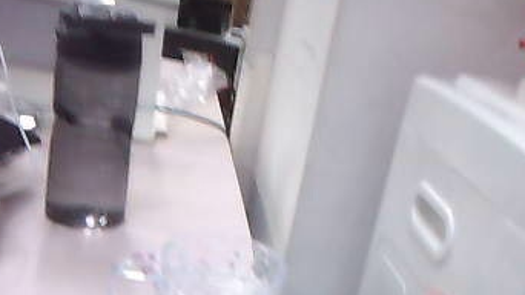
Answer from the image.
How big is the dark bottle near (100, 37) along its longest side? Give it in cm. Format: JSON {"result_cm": 19.7}
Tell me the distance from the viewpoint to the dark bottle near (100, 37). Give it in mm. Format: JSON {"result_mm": 584}
